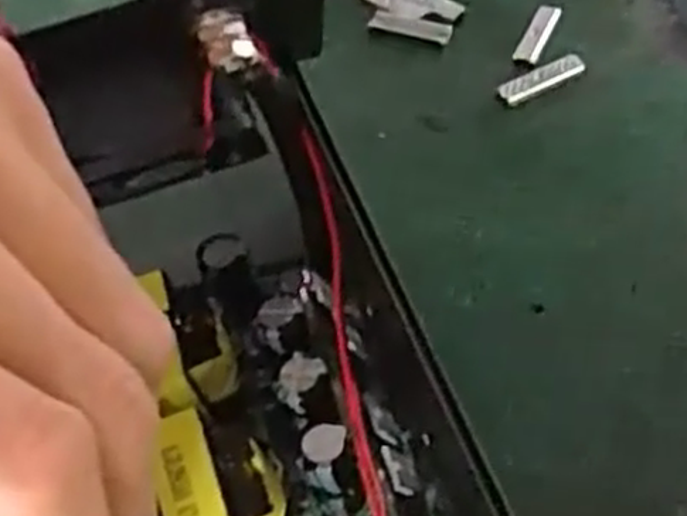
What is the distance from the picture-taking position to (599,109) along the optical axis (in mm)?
306

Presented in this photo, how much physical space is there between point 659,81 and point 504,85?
51 mm

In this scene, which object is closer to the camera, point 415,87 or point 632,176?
point 632,176

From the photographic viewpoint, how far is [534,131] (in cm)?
30.3

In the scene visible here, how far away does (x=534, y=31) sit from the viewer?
0.325m

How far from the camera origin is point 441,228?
28.4 centimetres

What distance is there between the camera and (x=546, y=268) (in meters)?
0.273

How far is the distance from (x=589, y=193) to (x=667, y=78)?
5.6 centimetres

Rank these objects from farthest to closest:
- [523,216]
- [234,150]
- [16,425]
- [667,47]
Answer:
1. [667,47]
2. [523,216]
3. [234,150]
4. [16,425]

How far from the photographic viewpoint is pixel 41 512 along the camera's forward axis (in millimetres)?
126

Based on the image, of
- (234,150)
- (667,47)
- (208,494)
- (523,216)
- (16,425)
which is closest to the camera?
(16,425)

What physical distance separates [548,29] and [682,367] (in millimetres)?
137

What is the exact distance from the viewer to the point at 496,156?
0.299 m

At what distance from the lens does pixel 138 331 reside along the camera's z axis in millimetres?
156

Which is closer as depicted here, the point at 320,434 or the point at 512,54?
the point at 320,434

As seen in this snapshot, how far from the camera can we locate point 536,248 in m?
0.278

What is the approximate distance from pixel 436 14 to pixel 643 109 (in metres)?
0.084

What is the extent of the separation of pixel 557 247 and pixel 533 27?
92 millimetres

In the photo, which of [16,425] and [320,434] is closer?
[16,425]

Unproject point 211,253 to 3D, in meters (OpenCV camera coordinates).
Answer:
(-0.033, -0.001, 0.247)

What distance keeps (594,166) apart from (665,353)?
6.9cm

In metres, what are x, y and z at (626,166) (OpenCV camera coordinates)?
(0.088, -0.028, 0.290)

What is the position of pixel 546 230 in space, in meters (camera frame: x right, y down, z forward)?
(0.060, -0.008, 0.281)
